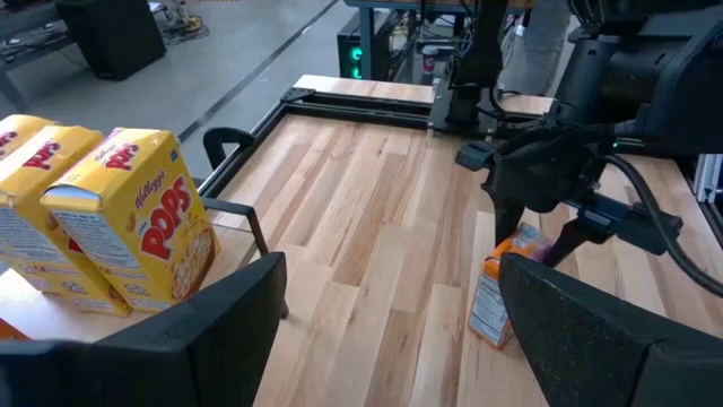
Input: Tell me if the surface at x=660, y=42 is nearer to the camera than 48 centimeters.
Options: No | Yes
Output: Yes
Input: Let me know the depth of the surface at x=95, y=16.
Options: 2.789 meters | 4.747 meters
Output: 2.789 meters
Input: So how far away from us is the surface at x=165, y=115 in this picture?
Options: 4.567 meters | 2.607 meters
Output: 2.607 meters
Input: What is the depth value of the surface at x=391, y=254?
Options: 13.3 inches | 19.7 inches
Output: 19.7 inches
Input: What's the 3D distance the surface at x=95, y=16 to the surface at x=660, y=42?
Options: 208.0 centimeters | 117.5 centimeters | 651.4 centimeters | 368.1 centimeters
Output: 368.1 centimeters
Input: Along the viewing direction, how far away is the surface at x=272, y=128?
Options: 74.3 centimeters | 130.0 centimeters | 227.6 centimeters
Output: 74.3 centimeters
